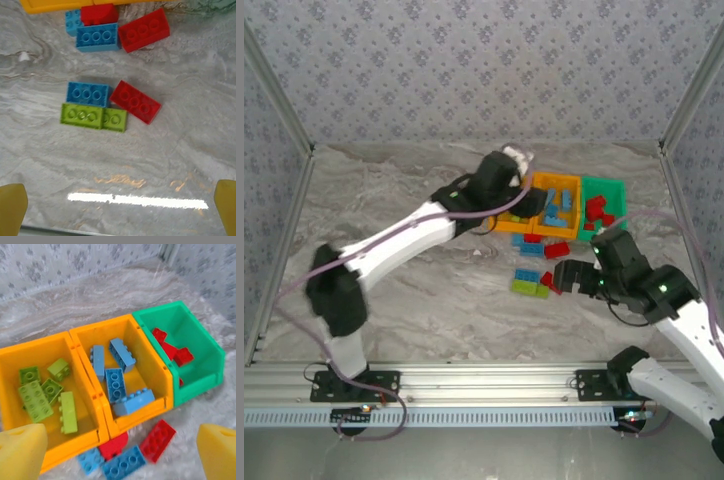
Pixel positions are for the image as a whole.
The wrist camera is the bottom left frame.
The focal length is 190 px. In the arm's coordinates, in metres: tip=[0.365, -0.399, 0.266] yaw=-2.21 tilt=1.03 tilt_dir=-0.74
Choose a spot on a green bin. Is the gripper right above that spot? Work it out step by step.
Green bin: pixel (205, 349)
Spot straight below the gripper: (95, 468)
Offset right in the picture ≈ 0.195 m
Offset up in the picture ≈ 0.202 m
Picture right, in the arm's axes = (cos(yaw), sin(yaw)) = (cos(-2.21), sin(-2.21)) = (-0.597, -0.803)
Picture up, in the arm's axes = (-sin(yaw), cos(yaw)) = (0.803, -0.597)
Move = offset right * picture right + offset up * picture up = 0.195 * (-0.597, -0.803) + 0.202 * (0.803, -0.597) = (0.046, -0.277) m
Goal = tip + move = (0.365, -0.399) + (0.046, -0.277) = (0.411, -0.676) m
Length of the move = sqrt(0.046^2 + (-0.277)^2) = 0.281 m
Lined up (within 0.02 m)? 0.281 >= 0.02, so no
